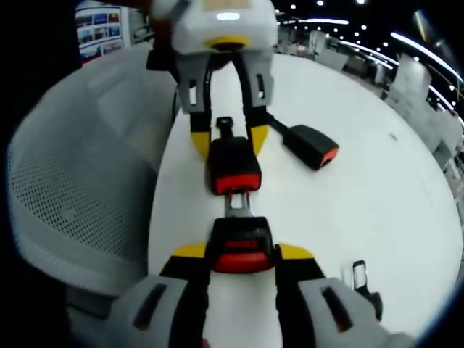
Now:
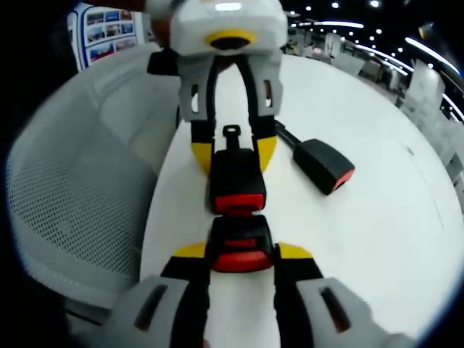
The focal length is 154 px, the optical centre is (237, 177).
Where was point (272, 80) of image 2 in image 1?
[264, 74]
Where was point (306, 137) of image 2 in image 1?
[293, 124]
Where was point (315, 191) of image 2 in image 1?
[304, 168]
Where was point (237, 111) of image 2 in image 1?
[228, 104]
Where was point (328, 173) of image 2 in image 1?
[315, 150]
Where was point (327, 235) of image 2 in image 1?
[320, 206]
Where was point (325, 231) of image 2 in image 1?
[318, 202]
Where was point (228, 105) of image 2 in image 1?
[220, 100]
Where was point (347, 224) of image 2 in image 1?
[338, 196]
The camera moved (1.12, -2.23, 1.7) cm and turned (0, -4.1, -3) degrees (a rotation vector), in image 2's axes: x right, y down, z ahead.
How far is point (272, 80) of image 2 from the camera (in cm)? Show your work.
Same point in image 1: (264, 74)
Lens distortion: too large to triangulate
Depth by eye ≈ 11.4 cm
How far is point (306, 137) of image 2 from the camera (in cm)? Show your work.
Same point in image 1: (293, 124)
Lens distortion: too large to triangulate
Depth by eye ≈ 22.7 cm
